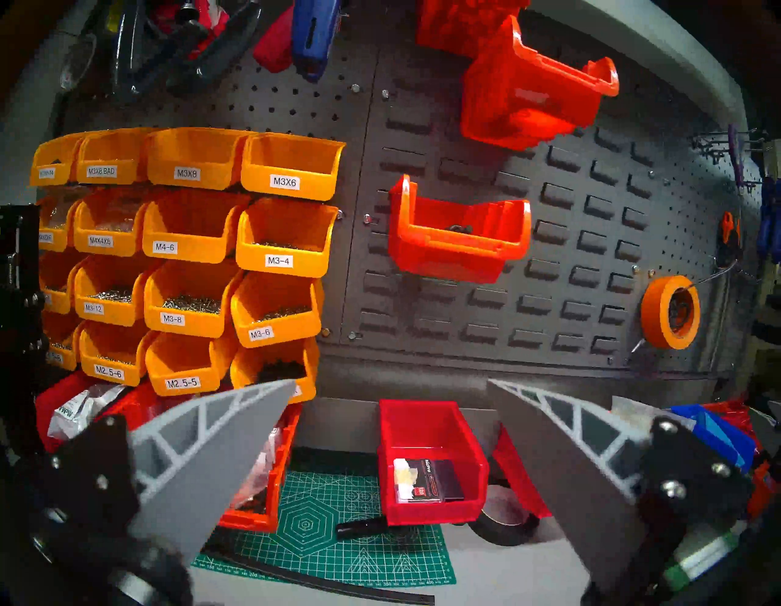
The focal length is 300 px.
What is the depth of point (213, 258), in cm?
27.2
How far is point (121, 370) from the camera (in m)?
0.288
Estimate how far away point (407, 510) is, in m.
0.274
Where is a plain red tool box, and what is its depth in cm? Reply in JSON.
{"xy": [422, 423], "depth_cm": 39.4}
